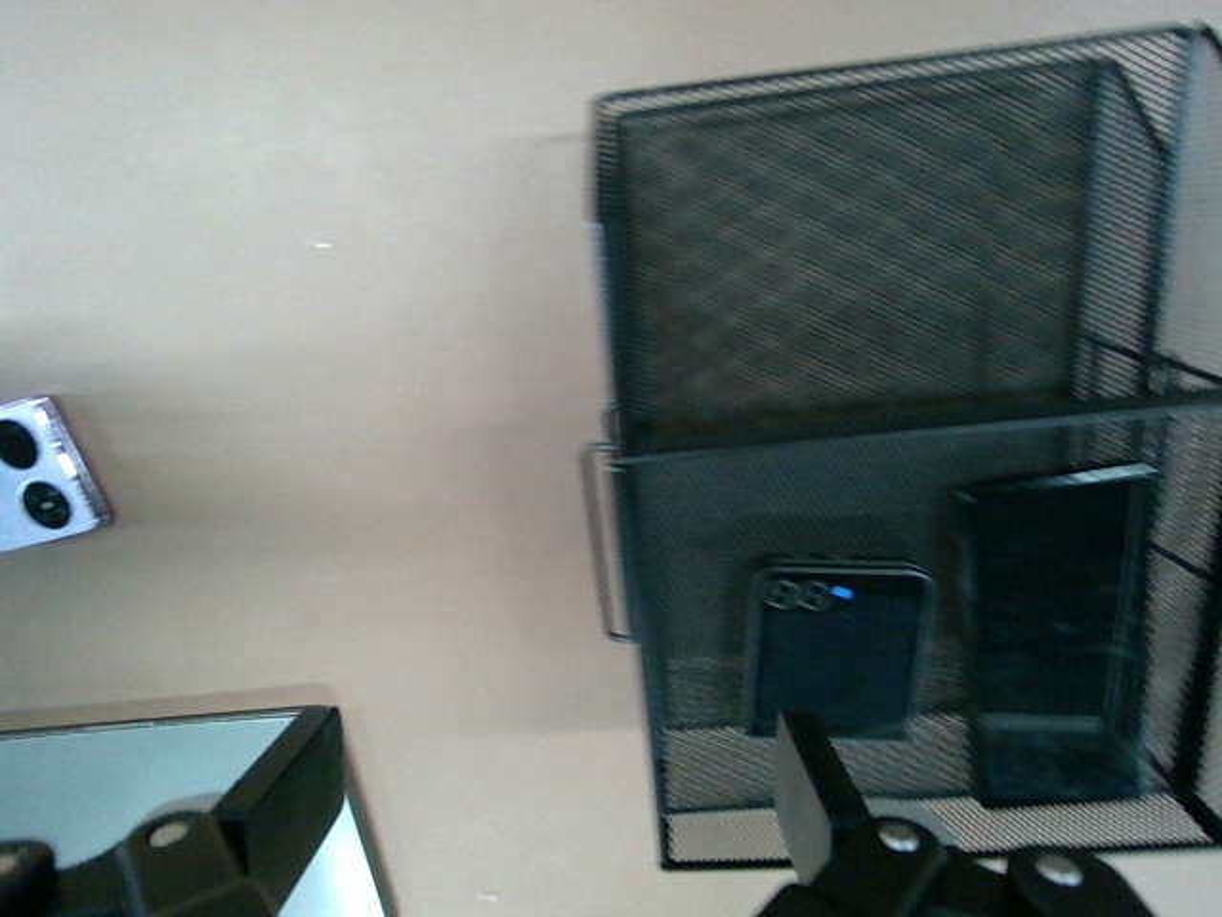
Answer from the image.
Query: To bring the small squarish black flip phone at (835, 644) to the long black slab phone at (1056, 631), is the motion to the right or to the left in the image?
Result: right
Query: Is the small squarish black flip phone at (835, 644) narrower than 4 in or not? (Y/N)
Result: Y
